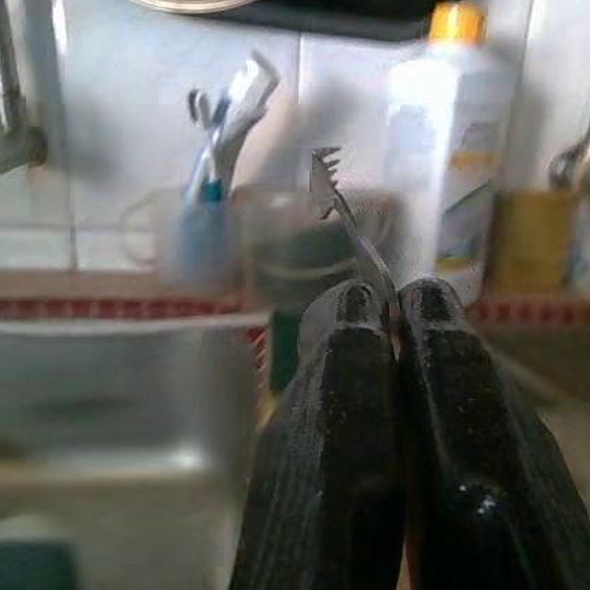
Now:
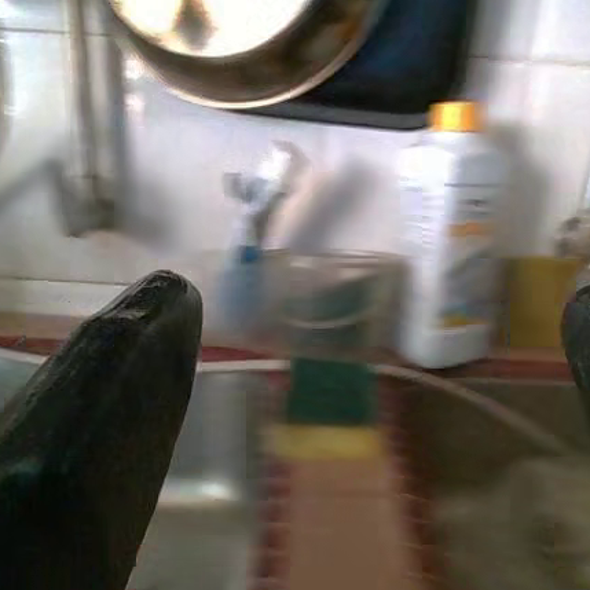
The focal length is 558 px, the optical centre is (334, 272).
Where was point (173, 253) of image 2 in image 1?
[119, 191]
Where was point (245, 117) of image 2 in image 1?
[201, 22]
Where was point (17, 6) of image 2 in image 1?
out of view
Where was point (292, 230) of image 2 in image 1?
[261, 162]
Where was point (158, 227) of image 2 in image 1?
[98, 159]
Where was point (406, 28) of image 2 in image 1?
out of view
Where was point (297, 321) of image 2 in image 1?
[276, 270]
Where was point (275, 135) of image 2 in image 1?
[239, 46]
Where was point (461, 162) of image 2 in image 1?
[461, 81]
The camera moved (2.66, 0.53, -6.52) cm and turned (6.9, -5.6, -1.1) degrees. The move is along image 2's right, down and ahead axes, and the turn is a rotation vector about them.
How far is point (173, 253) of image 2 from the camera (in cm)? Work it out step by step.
In image 1: (119, 191)
Lens distortion: small
Without the rotation = (119, 191) rotated by (-6.9, 5.6, 1.1) degrees = (182, 257)
Parallax in x = 182 − 173 = 9 px, too small to triangulate
Estimated depth ≈ 54.6 cm
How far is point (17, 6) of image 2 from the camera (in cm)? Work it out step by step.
In image 1: out of view, so can't triangulate
Estimated depth ≈ 49.2 cm
